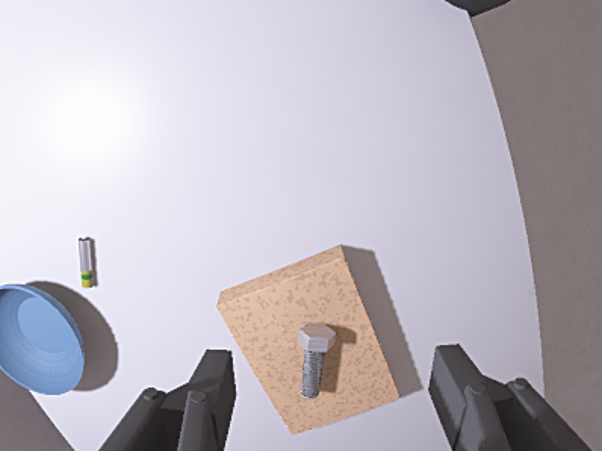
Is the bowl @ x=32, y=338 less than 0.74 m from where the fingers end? yes
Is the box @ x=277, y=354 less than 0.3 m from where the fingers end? yes
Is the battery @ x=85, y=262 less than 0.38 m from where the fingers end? yes
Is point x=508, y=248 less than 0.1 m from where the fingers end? no
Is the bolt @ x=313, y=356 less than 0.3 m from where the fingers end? yes
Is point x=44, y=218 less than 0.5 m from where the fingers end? yes
